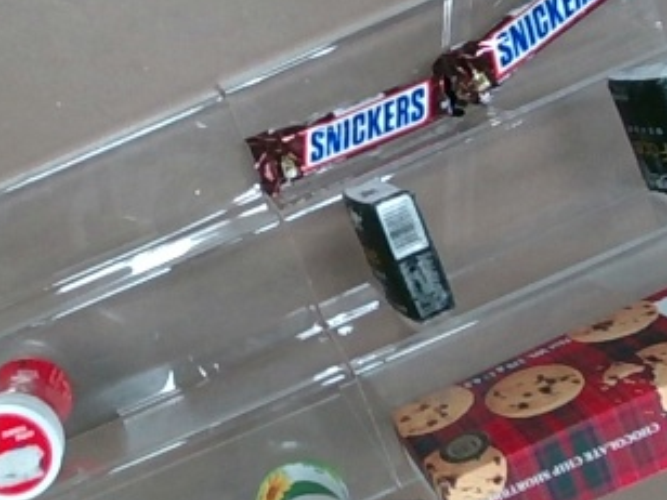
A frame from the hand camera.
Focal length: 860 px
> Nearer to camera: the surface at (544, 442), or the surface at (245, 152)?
the surface at (544, 442)
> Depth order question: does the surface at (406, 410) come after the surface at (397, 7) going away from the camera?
no
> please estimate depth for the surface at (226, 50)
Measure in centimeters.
roughly 56 centimeters
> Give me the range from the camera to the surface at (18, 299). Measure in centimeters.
roughly 55 centimeters
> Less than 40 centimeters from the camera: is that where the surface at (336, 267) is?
no
